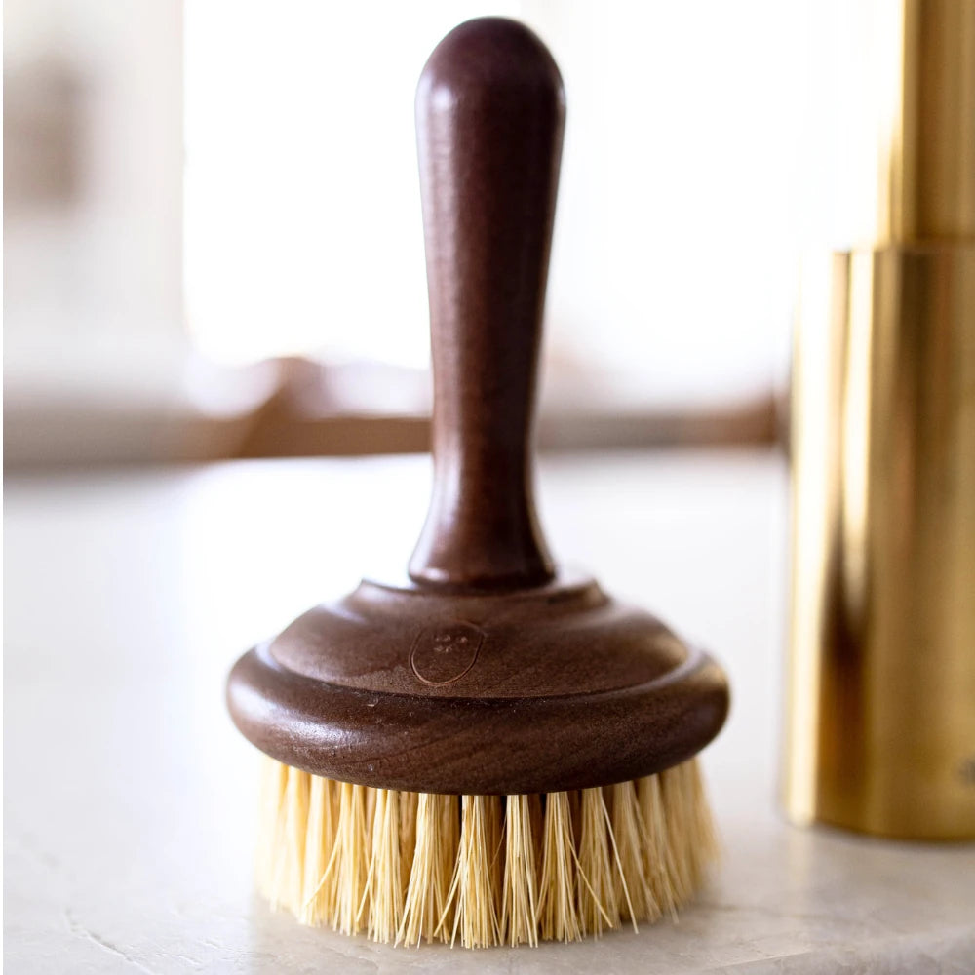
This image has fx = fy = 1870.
Operator: need width of the scrub brush
I need it in m. A rough figure will do. Format: JSON
Robot: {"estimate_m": 0.07}
Operator: Please tell me how long the natural fiber bristle seen at (480,859) is. I need it in m. A rough figure will do. Format: JSON
Robot: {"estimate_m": 0.07}
Operator: Measure longest side of the scrub brush. I need it in m. A rough figure will do. Format: JSON
Robot: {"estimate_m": 0.13}
Operator: From the image, estimate how long the dark brown wood handle seen at (487,294) really is. I need it in m. A rough figure will do. Format: JSON
Robot: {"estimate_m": 0.08}
